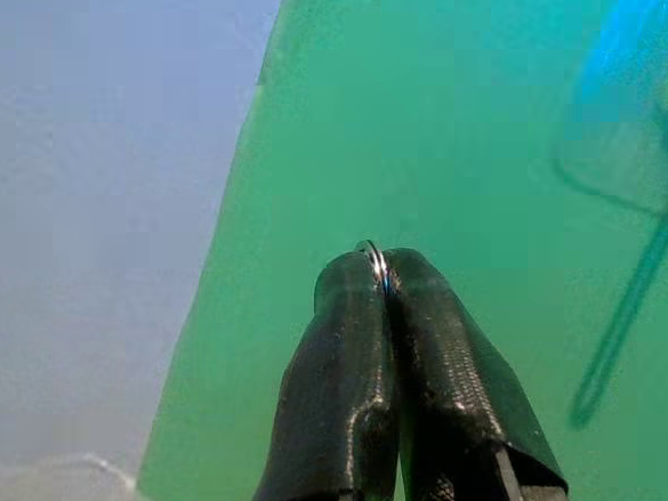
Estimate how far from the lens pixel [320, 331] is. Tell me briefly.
About 6.9 cm from the camera.

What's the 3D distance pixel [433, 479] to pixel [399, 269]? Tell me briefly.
3.2 cm or so.

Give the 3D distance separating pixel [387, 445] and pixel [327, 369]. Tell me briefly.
Roughly 1.4 cm in a straight line.

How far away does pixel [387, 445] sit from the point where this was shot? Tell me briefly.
Close to 6.2 cm.

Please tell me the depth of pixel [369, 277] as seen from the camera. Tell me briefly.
Roughly 7.6 cm from the viewpoint.

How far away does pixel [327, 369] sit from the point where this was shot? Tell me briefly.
6.1 cm.

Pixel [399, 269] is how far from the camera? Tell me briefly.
Approximately 7.9 cm.

